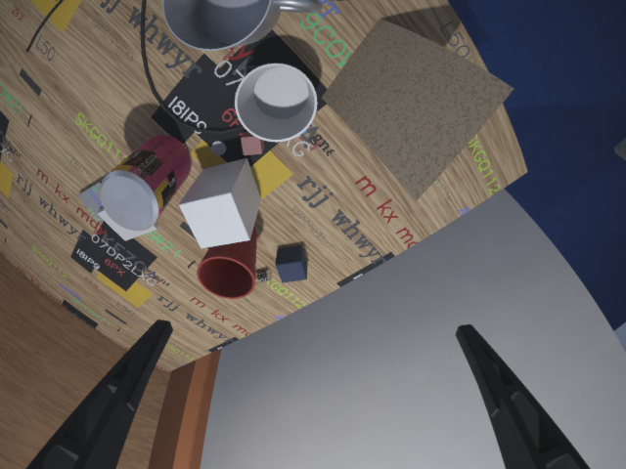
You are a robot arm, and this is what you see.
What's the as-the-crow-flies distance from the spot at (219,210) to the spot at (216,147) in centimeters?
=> around 9.6 centimetres
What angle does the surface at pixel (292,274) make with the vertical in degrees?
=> around 90°
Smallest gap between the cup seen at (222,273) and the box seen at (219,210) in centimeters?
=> around 1.1 centimetres
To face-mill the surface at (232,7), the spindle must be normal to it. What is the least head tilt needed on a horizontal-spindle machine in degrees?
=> around 90°
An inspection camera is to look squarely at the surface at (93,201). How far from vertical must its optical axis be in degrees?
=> around 0°
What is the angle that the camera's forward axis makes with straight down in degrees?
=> around 37°
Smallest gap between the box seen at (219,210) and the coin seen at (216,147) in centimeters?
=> around 1.2 centimetres
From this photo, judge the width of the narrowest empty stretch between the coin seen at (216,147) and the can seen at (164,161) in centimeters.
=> around 3.0 centimetres
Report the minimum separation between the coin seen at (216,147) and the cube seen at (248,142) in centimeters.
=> around 2.6 centimetres
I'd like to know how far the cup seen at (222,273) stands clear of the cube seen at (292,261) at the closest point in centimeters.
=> around 3.0 centimetres
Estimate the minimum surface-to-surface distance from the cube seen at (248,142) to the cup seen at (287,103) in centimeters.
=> around 1.4 centimetres
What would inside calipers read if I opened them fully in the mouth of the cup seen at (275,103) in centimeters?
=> around 7.3 centimetres
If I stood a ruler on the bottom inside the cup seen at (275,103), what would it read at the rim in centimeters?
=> around 5.5 centimetres
